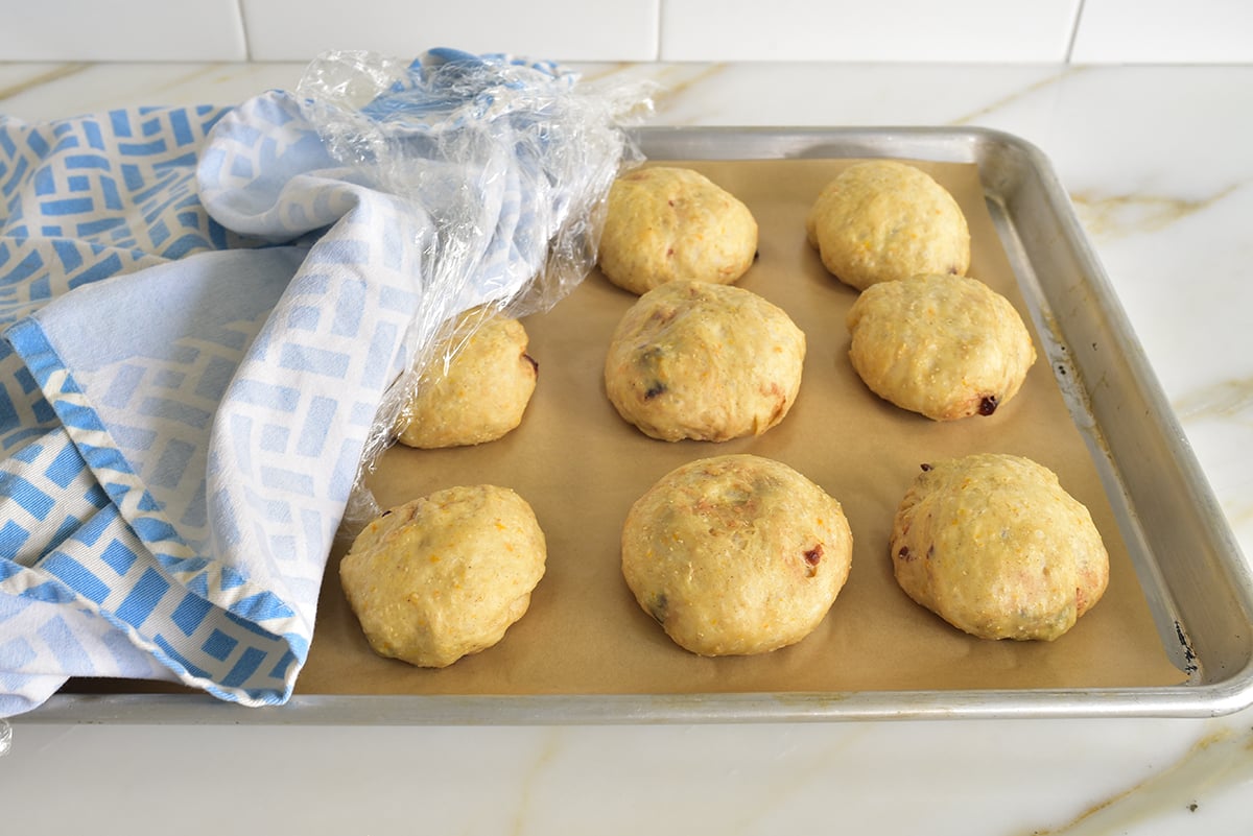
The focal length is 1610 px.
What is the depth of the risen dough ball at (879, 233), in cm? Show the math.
Edges: (807, 231), (969, 231)
Physical span ~ 7.2 cm
Span in the image = 969 - 807 = 162 px
Depth = focal length * physical span / span in the image = 1610 * 7.2 / 162 = 71.6 cm
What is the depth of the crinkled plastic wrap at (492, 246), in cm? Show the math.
Edges: (368, 53), (368, 521)
Physical span ~ 20.6 cm
Span in the image = 521 - 53 = 468 px
Depth = focal length * physical span / span in the image = 1610 * 20.6 / 468 = 70.9 cm
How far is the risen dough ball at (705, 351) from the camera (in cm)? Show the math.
Edges: (605, 361), (805, 361)
Physical span ~ 8.1 cm
Span in the image = 805 - 605 = 200 px
Depth = focal length * physical span / span in the image = 1610 * 8.1 / 200 = 65.2 cm
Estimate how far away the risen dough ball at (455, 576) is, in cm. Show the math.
Edges: (355, 616), (543, 532)
Physical span ~ 7.4 cm
Span in the image = sqrt((543 - 355)**2 + (616 - 532)**2) = 206 px
Depth = focal length * physical span / span in the image = 1610 * 7.4 / 206 = 57.8 cm
